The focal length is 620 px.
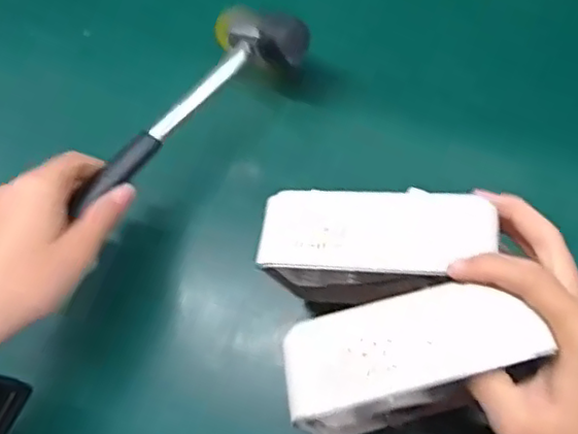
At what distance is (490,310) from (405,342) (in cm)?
4.2

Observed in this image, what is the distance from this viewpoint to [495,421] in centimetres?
27.8

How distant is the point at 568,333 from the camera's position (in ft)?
0.895

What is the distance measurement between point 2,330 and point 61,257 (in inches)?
1.76

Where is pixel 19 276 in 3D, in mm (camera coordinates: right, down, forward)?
(-138, 29, 368)

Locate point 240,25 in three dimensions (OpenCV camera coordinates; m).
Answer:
(-0.032, -0.143, 0.459)

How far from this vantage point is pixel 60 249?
14.90 inches

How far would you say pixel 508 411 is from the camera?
27.6 cm

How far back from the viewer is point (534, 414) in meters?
0.274

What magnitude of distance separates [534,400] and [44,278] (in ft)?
0.870

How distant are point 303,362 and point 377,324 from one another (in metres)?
0.038

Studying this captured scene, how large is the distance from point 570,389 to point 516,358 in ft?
0.105

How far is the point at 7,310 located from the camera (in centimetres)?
36.6

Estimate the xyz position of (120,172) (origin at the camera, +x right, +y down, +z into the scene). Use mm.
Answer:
(-102, -31, 419)

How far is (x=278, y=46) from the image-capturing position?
423 mm

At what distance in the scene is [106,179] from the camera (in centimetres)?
41.5

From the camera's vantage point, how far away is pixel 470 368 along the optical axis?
0.894 feet
